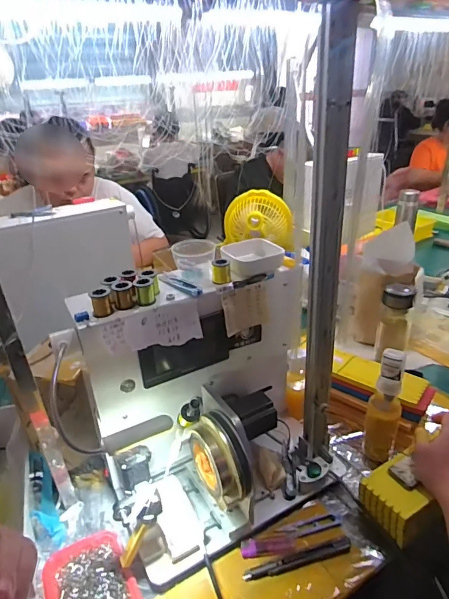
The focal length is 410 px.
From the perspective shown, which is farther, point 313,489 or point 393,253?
point 393,253

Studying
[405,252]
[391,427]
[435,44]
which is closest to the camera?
[391,427]

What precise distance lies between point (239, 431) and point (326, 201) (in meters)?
0.32

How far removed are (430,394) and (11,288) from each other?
950 millimetres

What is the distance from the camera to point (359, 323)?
1.08m

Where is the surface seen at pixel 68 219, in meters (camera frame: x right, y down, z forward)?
(-0.381, -0.195, 1.012)

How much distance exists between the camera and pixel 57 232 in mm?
1008

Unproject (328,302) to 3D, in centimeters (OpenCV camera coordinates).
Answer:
(15.0, 0.4, 59.9)

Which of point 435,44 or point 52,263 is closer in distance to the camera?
point 52,263

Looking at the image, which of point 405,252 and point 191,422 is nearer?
point 191,422

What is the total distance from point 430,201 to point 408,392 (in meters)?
2.13

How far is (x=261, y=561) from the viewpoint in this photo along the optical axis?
0.58 meters

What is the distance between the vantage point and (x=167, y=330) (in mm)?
569

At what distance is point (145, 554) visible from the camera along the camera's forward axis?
23.04 inches

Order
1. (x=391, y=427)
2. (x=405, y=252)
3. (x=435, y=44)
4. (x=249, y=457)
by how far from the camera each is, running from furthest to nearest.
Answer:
(x=435, y=44), (x=405, y=252), (x=391, y=427), (x=249, y=457)

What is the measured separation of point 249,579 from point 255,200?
3.885 ft

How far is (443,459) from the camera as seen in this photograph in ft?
1.95

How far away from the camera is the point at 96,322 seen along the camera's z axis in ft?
1.72

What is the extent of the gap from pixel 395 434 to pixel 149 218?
1.22 m

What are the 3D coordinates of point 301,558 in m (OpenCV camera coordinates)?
(0.108, 0.363, 0.582)

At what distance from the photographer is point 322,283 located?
1.917 ft

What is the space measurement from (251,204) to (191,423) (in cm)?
105.5

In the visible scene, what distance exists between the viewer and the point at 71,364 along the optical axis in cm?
64.9
